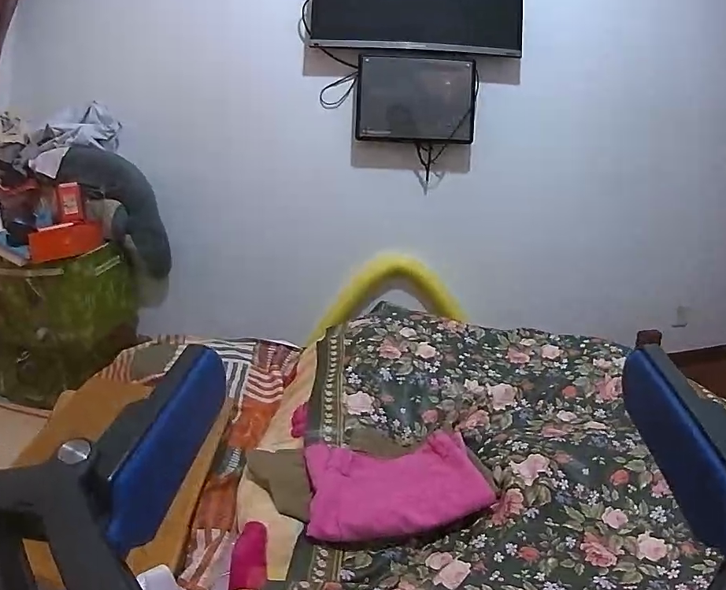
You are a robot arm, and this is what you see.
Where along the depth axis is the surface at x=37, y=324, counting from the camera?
1.35 meters
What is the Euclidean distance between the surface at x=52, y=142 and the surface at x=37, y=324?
0.65 meters
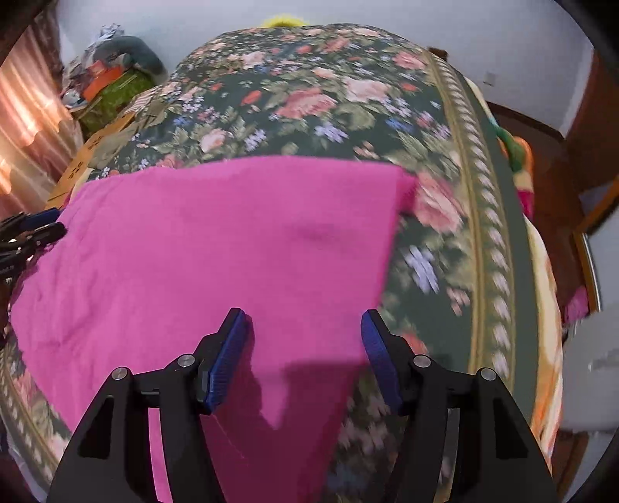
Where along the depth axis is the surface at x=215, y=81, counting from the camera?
0.27 meters
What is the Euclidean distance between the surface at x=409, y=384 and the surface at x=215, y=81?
0.41 meters
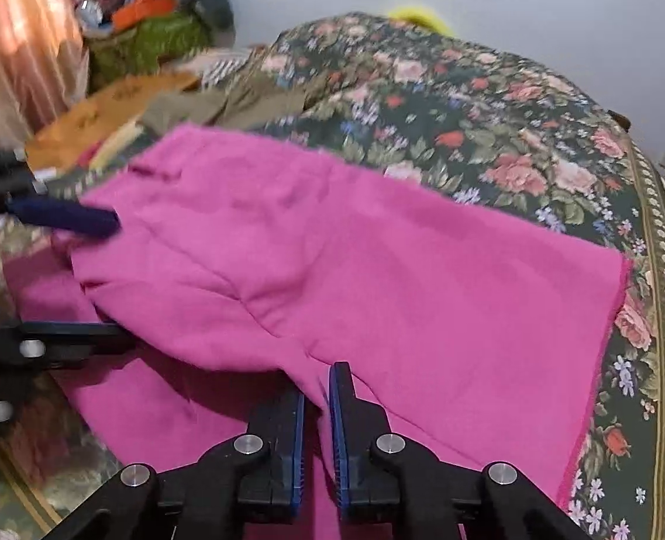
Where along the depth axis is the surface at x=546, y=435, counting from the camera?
0.13 meters
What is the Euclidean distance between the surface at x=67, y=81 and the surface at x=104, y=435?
1.86 meters
